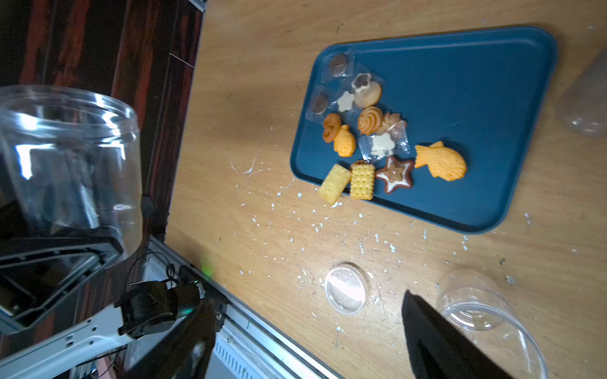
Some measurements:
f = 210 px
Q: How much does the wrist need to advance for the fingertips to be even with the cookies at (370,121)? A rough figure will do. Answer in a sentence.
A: It's 252 millimeters.
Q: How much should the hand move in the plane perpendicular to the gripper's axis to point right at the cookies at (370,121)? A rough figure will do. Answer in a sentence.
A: Shift it 88 millimeters right and 31 millimeters up.
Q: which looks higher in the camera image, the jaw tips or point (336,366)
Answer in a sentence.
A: The jaw tips are higher in the camera image.
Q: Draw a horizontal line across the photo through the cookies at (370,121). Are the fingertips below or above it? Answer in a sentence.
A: In the photo, the fingertips are below the cookies at (370,121).
